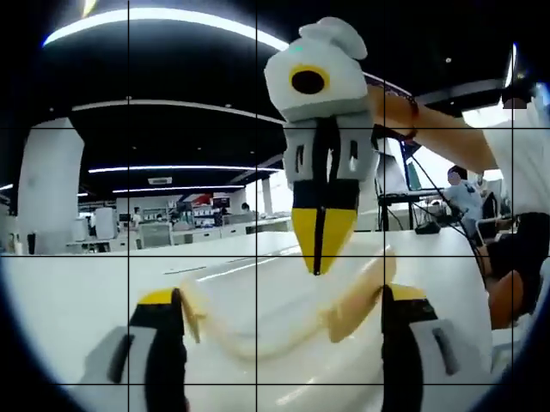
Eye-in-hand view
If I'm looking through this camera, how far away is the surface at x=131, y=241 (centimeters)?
165.5 cm
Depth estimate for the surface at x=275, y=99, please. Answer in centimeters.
12.8 cm
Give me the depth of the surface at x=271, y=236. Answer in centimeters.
99.4 cm
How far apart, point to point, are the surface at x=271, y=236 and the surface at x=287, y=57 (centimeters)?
94.1 cm
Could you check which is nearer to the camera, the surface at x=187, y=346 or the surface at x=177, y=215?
The surface at x=187, y=346
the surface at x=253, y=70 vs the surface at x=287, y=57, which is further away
The surface at x=253, y=70
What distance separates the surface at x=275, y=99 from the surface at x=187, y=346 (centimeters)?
24.8 cm
